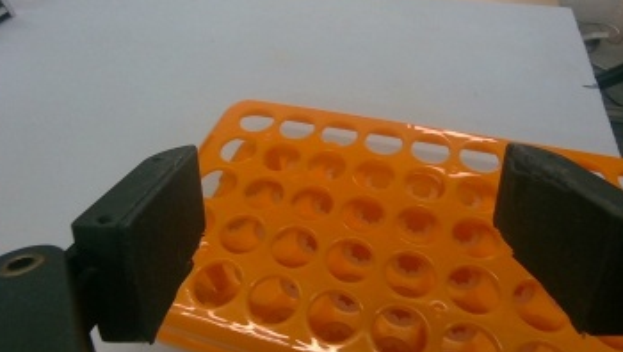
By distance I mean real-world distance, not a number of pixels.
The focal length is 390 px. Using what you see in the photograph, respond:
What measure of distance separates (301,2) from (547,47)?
0.233m

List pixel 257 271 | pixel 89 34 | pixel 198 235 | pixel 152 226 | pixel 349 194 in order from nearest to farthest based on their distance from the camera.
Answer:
pixel 152 226
pixel 198 235
pixel 257 271
pixel 349 194
pixel 89 34

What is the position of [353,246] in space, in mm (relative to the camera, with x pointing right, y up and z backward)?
(17, -28, -154)

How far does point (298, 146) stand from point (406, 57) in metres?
0.178

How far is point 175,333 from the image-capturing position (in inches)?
5.73

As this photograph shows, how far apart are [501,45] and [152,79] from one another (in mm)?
294

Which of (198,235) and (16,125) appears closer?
(198,235)

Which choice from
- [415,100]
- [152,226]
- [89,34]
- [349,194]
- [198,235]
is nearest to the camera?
[152,226]

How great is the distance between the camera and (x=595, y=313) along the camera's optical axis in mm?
69

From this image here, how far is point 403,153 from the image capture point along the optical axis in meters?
0.182

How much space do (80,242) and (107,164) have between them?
21.6cm

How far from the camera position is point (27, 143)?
10.92 inches

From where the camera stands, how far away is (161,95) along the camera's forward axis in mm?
305

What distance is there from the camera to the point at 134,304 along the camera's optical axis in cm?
6.9

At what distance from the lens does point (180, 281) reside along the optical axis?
8.5 cm

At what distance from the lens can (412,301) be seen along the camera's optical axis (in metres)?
0.135

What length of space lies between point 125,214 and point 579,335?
14.0cm

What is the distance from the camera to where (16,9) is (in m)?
0.418

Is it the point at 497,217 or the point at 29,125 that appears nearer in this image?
the point at 497,217

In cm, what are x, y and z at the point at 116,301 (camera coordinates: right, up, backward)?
(-3.4, -2.2, -6.9)

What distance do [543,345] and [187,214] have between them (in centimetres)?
11.8

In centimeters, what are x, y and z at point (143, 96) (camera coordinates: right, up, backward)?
(-13.2, 6.2, -30.5)

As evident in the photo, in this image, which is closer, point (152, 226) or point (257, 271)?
point (152, 226)
